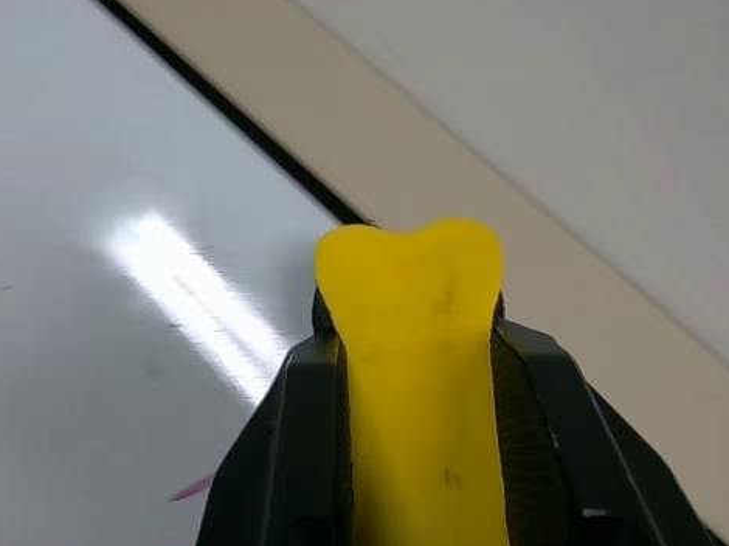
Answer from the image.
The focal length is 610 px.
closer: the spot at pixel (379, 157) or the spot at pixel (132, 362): spot at pixel (132, 362)
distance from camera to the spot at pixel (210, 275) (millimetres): 125
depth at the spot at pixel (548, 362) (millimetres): 79
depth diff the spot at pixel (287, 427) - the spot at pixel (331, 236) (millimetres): -38
